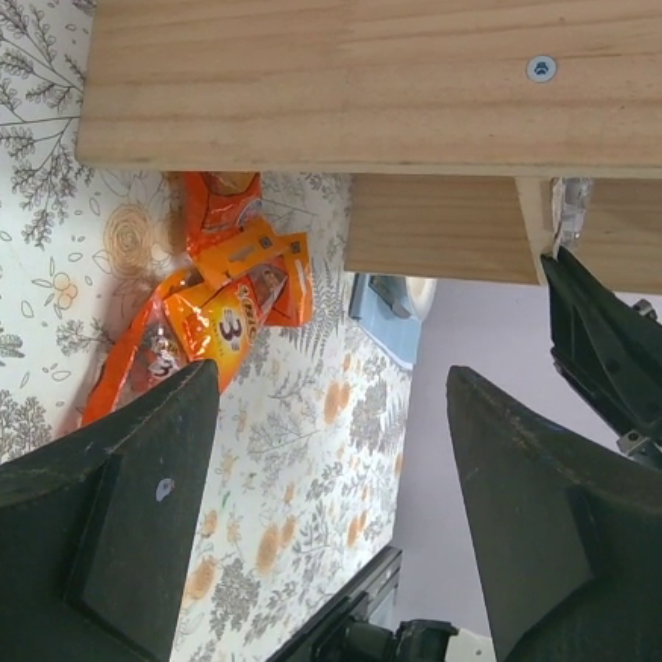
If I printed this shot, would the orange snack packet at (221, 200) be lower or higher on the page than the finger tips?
Higher
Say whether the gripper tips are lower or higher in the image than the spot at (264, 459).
Higher
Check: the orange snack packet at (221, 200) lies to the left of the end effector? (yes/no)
Yes
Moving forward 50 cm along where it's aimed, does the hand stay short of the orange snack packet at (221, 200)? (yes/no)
No
